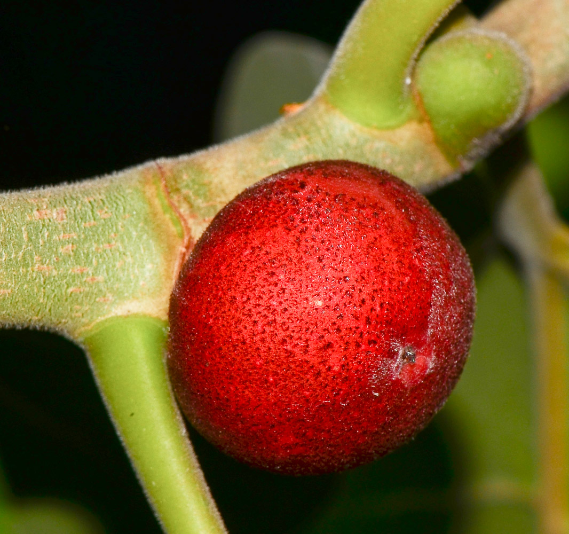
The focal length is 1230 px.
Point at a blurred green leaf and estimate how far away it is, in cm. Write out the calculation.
Position in the image: (267, 80)
Endpoints: (214, 128), (315, 40)
Size in the image = sqrt((315 - 214)^2 + (128 - 40)^2) = 134 px
Physical size ≈ 1.1 cm
Distance = focal length * physical size / size in the image = 1230 * 1.1 / 134 = 10.1 cm
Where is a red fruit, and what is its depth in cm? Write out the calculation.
Position in the image: (320, 320)
Endpoints: (215, 444), (423, 197)
Size in the image = sqrt((423 - 215)^2 + (444 - 197)^2) = 323 px
Physical size ≈ 1.4 cm
Distance = focal length * physical size / size in the image = 1230 * 1.4 / 323 = 5.3 cm
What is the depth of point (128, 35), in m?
0.08
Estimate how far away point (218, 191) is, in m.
0.06
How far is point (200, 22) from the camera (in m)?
0.08
